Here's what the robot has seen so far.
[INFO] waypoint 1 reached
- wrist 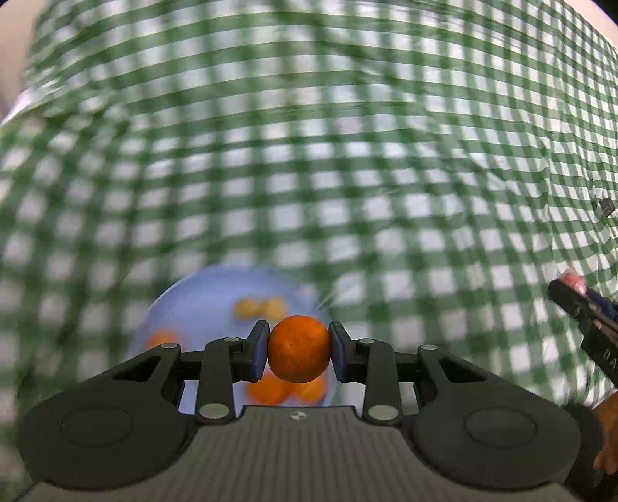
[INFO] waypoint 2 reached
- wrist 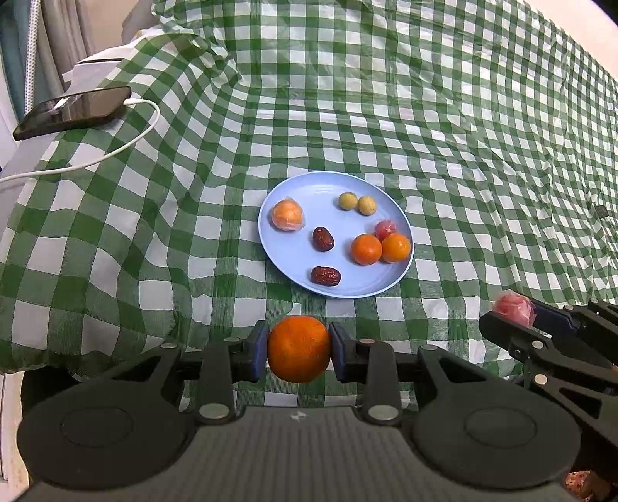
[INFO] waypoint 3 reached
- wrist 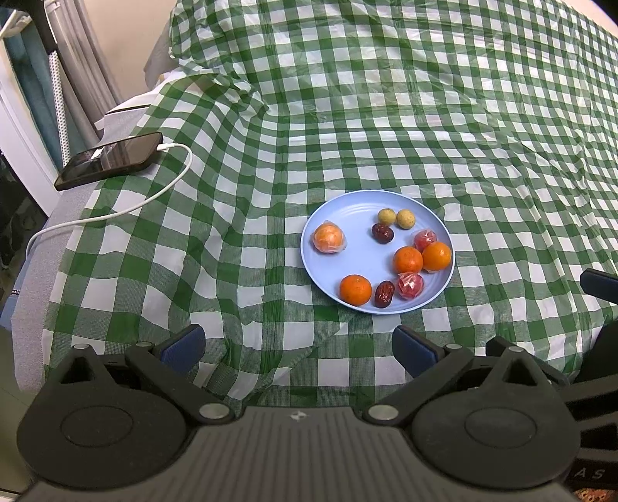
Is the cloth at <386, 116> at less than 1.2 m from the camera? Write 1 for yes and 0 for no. 1
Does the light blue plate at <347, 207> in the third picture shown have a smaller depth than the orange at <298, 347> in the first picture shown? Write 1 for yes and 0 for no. 0
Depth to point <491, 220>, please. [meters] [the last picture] 0.372 m
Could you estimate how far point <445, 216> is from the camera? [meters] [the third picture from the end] 0.353 m
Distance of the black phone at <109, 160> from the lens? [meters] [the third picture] 0.284 m
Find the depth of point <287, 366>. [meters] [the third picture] 0.276 m
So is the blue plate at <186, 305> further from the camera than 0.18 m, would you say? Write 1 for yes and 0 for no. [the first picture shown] 1
